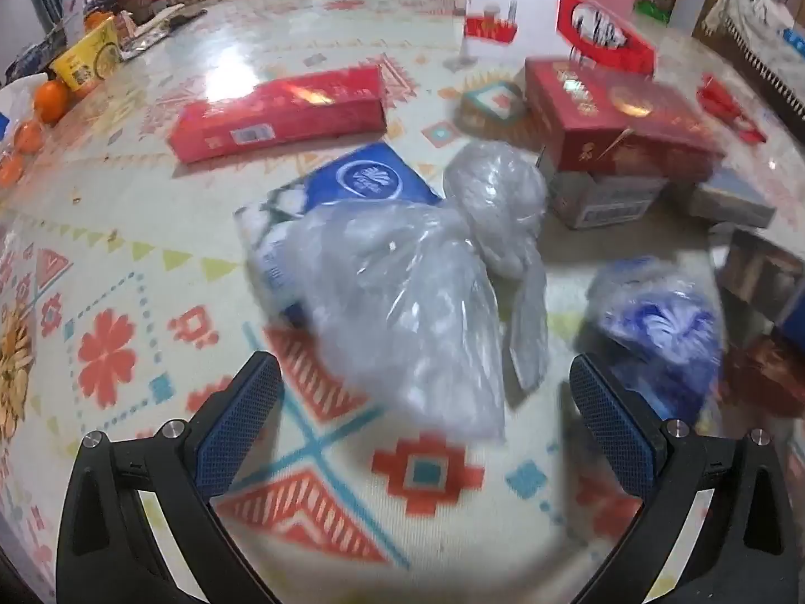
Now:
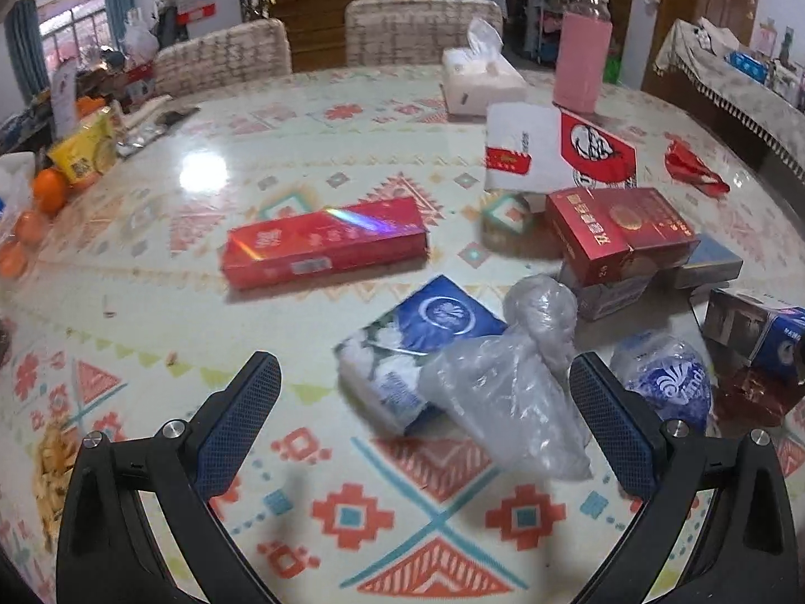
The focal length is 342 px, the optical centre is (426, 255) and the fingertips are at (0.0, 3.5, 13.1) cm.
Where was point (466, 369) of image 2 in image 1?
[354, 238]
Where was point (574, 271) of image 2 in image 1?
[551, 154]
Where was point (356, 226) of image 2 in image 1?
[305, 92]
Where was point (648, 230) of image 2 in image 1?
[657, 121]
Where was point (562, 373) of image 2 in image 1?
[509, 279]
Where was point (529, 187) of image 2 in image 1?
[510, 57]
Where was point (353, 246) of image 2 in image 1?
[296, 113]
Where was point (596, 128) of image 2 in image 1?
[607, 11]
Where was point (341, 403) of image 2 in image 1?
[243, 281]
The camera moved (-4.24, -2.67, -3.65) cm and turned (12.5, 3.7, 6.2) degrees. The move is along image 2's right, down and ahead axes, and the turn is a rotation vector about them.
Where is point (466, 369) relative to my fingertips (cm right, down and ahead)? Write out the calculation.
Same point in image 1: (354, 238)
Lens distortion: small
With the camera's turn undone = (354, 238) rotated by (-12.5, -3.7, -6.2) degrees = (332, 323)
Disparity in x = 332 − 466 = -134 px
Pixels from centre = 332 − 426 = -94 px
Depth = (focal length × move right − pixels from centre × move ahead) / disparity = (342 × (-4.24) − (-94) × (-3.65)) / (-134) = (-1450.08 − 343.1) / (-134) = -1793.18 / (-134) = 13.4 cm
Right of the camera ≈ 1.6 cm
Down from the camera ≈ 4.7 cm
Offset = (right, down, depth) − fingertips = (1.6, 4.7, 13.4) − (0.0, 3.5, 13.1) = (1.6, 1.2, 0.3) cm
If I closed now, would that point be between the fingertips? maybe
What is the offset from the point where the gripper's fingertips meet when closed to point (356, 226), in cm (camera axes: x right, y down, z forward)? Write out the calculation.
Same point in image 1: (305, 92)
Lens distortion: too large to triangulate
Depth by eye ≈ 21.6 cm
Right of the camera = (x − centre x) × depth / focal length = (356 − 426) × 21.6 / 342 = -4.4 cm
Down from the camera = (y − centre y) × depth / focal length = (226 − 255) × 21.6 / 342 = -1.8 cm
Offset = (right, down, depth) − fingertips = (-4.4, -1.8, 21.6) − (0.0, 3.5, 13.1) = (-4.4, -5.3, 8.5) cm
If I closed now, would that point be between the fingertips? no
